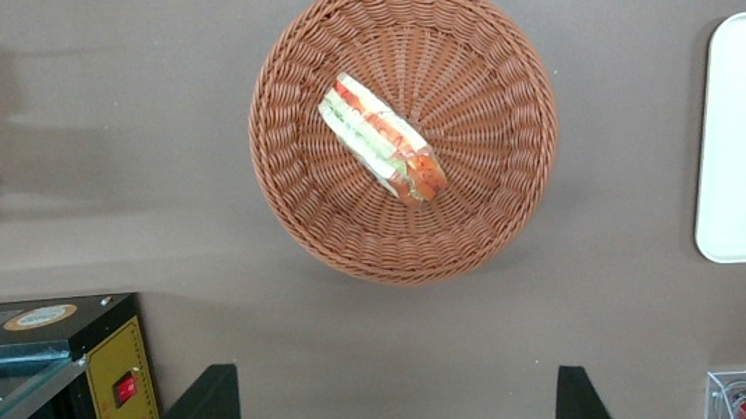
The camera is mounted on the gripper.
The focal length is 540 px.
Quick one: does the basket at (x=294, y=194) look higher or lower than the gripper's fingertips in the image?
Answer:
Higher.
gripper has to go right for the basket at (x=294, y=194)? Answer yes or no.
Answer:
No.
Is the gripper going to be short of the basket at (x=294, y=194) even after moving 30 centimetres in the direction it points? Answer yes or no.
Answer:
Yes.
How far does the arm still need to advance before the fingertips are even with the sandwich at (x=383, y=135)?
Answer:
Approx. 12.3 inches.
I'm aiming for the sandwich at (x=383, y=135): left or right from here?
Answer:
Left.
